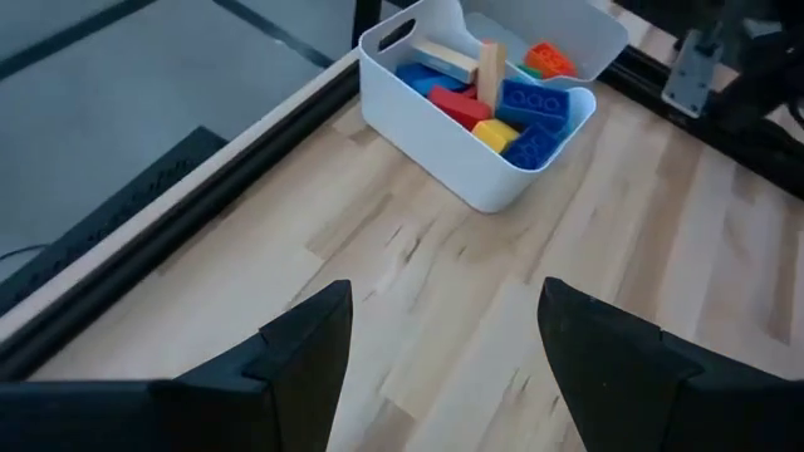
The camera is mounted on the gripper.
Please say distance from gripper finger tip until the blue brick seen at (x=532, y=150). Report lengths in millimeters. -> 285 millimeters.
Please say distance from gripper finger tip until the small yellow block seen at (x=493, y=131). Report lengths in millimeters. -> 260 millimeters.
